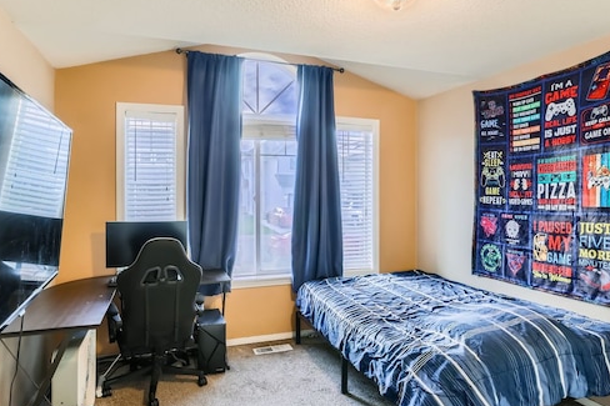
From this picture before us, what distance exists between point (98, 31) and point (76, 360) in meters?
2.05

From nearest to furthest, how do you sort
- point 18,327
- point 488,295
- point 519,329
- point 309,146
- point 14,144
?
point 14,144
point 18,327
point 519,329
point 488,295
point 309,146

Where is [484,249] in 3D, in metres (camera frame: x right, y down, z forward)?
(1.59, 0.41, 3.53)

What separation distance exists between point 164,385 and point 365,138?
3.00 m

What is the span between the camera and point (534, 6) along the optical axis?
221cm

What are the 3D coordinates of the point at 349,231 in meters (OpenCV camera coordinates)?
(0.47, 0.31, 4.22)

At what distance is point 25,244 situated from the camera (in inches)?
58.8

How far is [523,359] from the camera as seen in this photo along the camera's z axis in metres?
2.07

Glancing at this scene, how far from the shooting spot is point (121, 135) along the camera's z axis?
346 cm

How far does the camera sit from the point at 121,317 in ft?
9.09

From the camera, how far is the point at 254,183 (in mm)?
3920

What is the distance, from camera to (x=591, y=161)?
8.77ft

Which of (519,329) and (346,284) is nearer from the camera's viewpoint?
(519,329)

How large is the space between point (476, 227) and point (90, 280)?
333cm

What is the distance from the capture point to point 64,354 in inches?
81.8

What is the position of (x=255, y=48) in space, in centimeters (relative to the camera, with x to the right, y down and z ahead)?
(-35, -110, 282)

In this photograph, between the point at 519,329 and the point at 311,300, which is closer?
the point at 519,329

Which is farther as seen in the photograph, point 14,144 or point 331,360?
point 331,360

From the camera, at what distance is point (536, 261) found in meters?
3.06

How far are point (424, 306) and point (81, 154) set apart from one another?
305cm

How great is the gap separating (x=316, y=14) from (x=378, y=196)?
92.3 inches

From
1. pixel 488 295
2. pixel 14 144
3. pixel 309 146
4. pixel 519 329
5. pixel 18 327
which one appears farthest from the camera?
pixel 309 146

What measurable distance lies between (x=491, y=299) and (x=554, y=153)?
1.18 m
